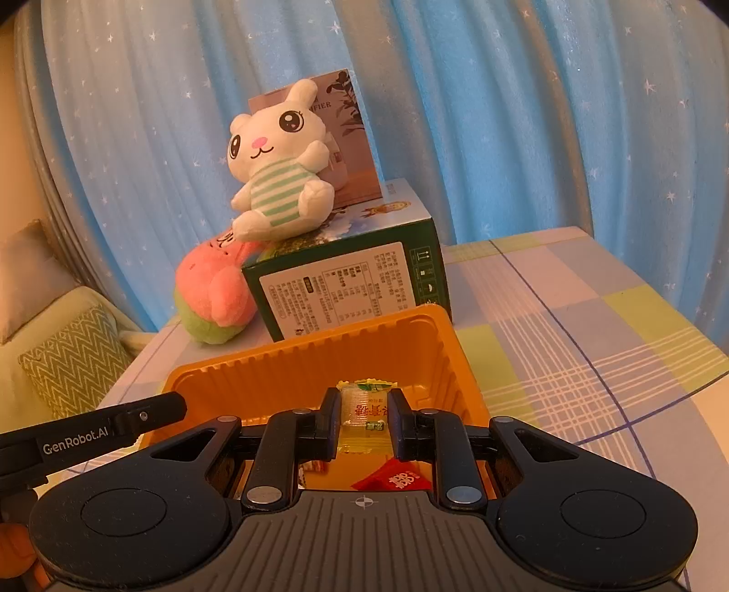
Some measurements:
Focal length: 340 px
Guess how far pixel (x=410, y=114) is from the lens.
(A) 46.9 cm
(B) 86.4 cm

A

Figure out whether pixel (x=293, y=164) or pixel (x=641, y=401) is nearer the camera.
(A) pixel (x=293, y=164)
(B) pixel (x=641, y=401)

B

What's the depth of pixel (x=306, y=364) in this frame?
(A) 15.0 cm
(B) 29.2 cm

B

Is pixel (x=628, y=151) at less than 20 cm from the camera?
(A) Yes
(B) No

B

In three-dimensional space, how far apart are pixel (x=382, y=421) and pixel (x=628, y=151)?
(A) 135.8 cm
(B) 68.6 cm

B

At what distance from the camera does pixel (x=399, y=270) appear?
(A) 67.0 cm
(B) 33.4 cm

B

Calculate the distance from pixel (x=293, y=164) to pixel (x=306, y=364).
(A) 20.2 cm
(B) 9.8 cm

A

